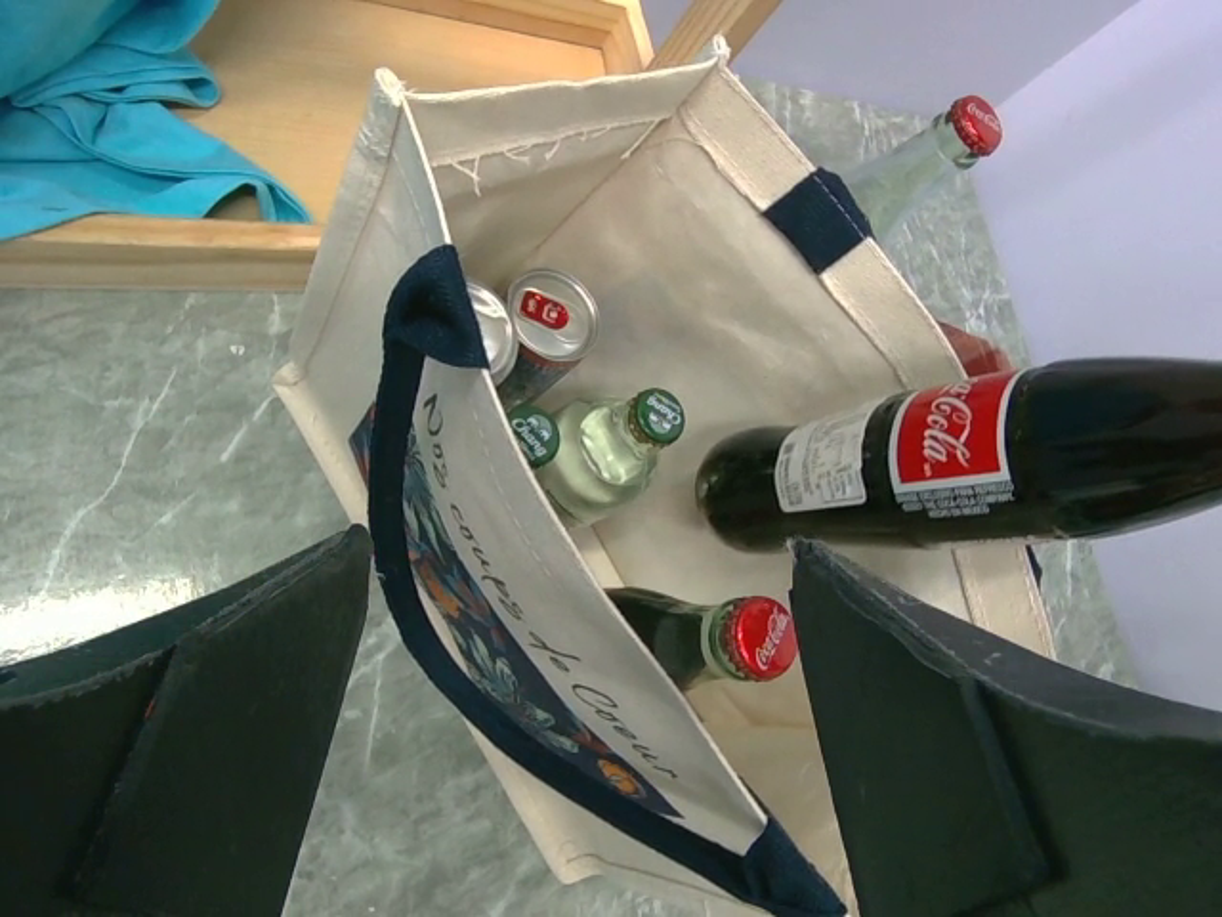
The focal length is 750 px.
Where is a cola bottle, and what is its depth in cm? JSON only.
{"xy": [1075, 447], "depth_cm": 22.9}
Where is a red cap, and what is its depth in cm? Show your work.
Location: (978, 125)
Edge pixels: (955, 102), (998, 145)
Size in pixels = sqrt((998 - 955)^2 + (145 - 102)^2) = 61 px
Real size: about 2.8 cm
Depth = focal length * real size / size in pixels = 750 * 2.8 / 61 = 34.4 cm
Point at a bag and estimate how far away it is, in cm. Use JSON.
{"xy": [732, 266], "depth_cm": 34.1}
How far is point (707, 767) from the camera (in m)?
0.23
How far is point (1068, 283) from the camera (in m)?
0.80
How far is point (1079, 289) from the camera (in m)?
0.79
